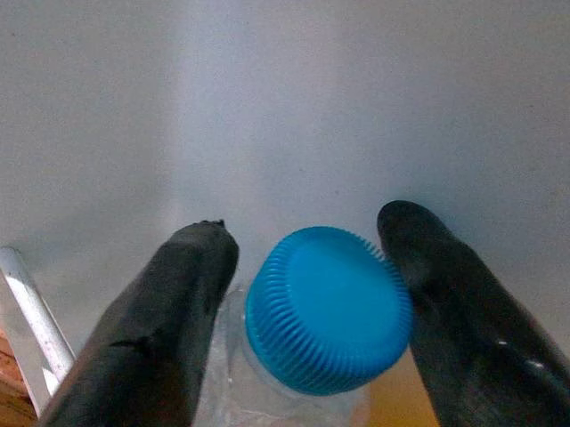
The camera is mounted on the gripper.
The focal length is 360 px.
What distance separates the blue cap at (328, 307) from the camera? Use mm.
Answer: The blue cap at (328, 307) sits about 72 mm away.
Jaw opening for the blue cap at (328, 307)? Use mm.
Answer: 33 mm, roughly.
